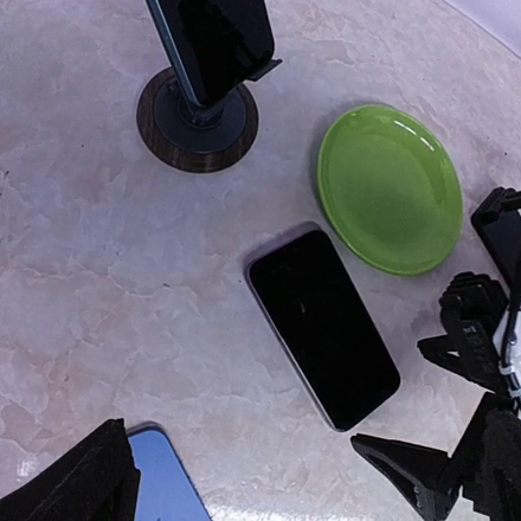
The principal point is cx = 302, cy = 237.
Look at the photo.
Q: position of the dark phone wrt camera, x right, y down, z forward, units millimeters?
A: (-52, -115, 203)
